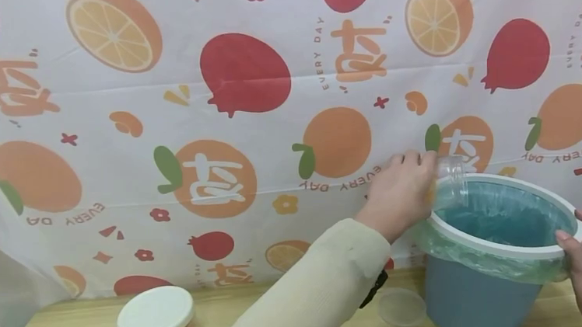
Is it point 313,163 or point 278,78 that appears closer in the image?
point 278,78

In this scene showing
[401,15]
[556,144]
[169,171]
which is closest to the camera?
[401,15]

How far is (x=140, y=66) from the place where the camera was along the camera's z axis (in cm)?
49.0

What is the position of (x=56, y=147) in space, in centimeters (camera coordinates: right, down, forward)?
(-31.1, -2.3, 53.7)

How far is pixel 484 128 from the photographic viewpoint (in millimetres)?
596

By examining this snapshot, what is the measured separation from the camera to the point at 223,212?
2.006ft

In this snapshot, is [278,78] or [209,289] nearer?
[278,78]

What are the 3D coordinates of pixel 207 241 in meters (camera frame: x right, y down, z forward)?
(-0.140, 0.150, 0.646)

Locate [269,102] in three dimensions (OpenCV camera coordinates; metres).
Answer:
(-0.028, -0.095, 0.522)

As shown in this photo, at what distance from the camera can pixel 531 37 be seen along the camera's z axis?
0.526 metres

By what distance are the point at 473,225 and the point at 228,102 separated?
476 millimetres

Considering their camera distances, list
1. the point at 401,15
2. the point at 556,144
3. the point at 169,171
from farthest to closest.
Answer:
1. the point at 556,144
2. the point at 169,171
3. the point at 401,15

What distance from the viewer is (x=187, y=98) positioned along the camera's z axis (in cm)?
51.2

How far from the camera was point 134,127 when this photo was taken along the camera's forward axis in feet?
1.723

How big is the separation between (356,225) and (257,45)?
0.942ft

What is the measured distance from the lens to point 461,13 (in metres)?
0.487

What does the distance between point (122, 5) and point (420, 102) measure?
41.2cm

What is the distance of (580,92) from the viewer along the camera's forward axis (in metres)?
0.584

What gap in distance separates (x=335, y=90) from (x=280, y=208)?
0.767 feet

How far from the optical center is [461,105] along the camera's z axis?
0.566m

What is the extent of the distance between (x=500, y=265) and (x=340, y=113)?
1.036 ft

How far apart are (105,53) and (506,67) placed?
568mm

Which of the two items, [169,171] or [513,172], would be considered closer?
[169,171]
